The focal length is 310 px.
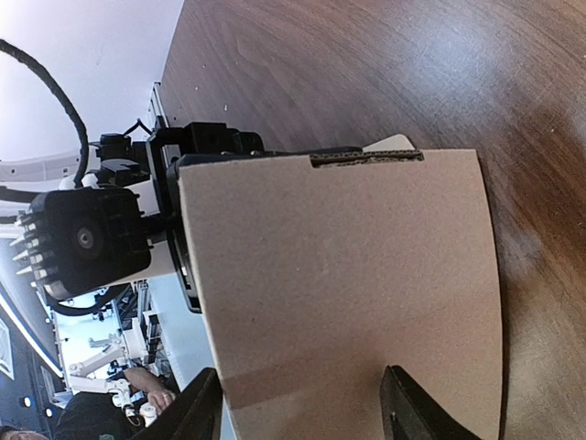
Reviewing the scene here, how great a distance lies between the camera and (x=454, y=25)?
0.136 metres

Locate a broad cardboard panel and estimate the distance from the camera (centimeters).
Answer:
[348, 276], 9.5 centimeters

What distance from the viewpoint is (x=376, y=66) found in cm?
18.3

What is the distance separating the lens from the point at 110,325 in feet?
7.290

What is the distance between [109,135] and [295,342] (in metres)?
0.506

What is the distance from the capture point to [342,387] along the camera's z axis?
0.091 meters

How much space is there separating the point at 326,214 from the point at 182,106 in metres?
0.488

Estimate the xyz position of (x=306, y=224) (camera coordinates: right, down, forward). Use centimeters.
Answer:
(0.3, 0.2, 9.2)

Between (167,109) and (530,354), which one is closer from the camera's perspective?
(530,354)

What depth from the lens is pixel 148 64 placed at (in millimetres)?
571

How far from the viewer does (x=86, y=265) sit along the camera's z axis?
8.2 centimetres

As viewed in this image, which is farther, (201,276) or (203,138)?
(203,138)

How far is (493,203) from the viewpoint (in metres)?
0.135

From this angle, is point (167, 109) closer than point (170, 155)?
No

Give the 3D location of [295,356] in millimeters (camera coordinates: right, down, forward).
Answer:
(-1, 41, 87)

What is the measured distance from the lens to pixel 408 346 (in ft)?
0.334

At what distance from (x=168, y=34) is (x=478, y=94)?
626 millimetres

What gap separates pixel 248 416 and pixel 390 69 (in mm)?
195
